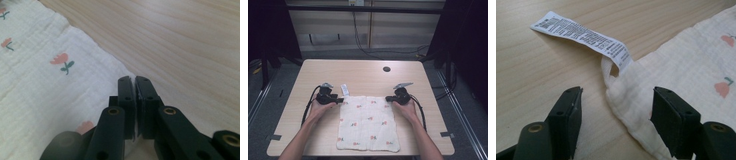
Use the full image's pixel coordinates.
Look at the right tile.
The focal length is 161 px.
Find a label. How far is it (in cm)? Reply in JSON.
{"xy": [583, 36], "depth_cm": 13.7}
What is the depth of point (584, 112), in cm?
11.2
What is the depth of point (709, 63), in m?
0.167
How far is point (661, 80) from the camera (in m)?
0.141
